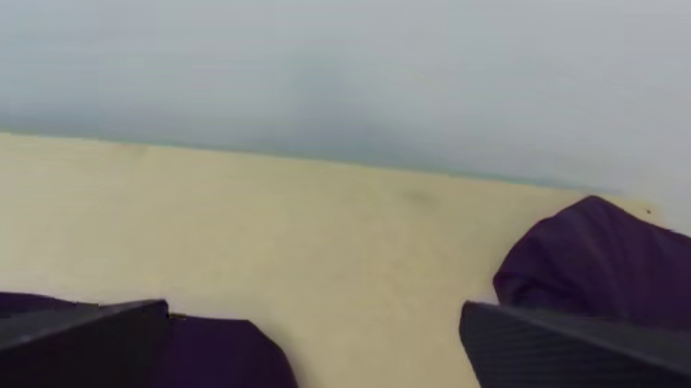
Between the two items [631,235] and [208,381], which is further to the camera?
[631,235]

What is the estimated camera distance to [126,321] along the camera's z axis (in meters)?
0.082

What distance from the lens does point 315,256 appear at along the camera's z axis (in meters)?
0.388

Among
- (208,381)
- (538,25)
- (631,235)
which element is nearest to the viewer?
(208,381)

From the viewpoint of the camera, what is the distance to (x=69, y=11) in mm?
409

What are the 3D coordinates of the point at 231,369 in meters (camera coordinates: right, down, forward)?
(-0.072, 0.113, 0.280)

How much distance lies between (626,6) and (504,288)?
32.4 centimetres

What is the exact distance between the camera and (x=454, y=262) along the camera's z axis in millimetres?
397

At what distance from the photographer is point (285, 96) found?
48.5 cm

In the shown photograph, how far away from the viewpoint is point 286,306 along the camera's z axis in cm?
34.8

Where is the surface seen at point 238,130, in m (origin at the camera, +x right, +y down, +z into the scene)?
(-0.118, -0.071, 0.510)

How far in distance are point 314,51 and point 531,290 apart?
0.302 meters

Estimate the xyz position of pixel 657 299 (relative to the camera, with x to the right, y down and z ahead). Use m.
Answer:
(0.263, 0.088, 0.324)

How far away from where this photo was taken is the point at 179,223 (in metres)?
0.398

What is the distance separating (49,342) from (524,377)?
0.266 ft

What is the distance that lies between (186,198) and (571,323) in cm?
39.7

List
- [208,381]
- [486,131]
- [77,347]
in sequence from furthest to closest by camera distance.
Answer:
[486,131]
[208,381]
[77,347]

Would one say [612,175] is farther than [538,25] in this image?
Yes

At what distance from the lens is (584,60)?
45.0 cm

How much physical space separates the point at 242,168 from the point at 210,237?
9.5 centimetres

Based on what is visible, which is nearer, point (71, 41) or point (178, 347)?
point (178, 347)

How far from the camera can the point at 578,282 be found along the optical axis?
341mm

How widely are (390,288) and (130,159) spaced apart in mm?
297
